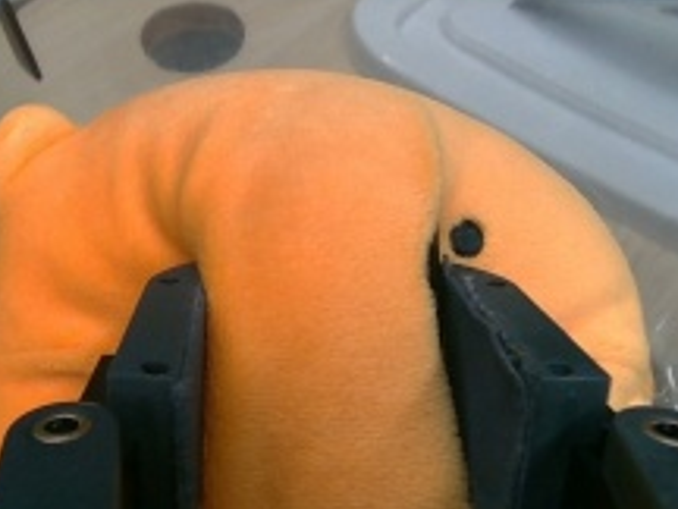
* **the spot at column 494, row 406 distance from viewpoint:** 82 millimetres
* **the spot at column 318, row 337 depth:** 90 millimetres
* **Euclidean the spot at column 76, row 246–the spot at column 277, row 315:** 43 millimetres
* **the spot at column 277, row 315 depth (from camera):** 91 millimetres
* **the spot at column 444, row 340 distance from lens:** 96 millimetres
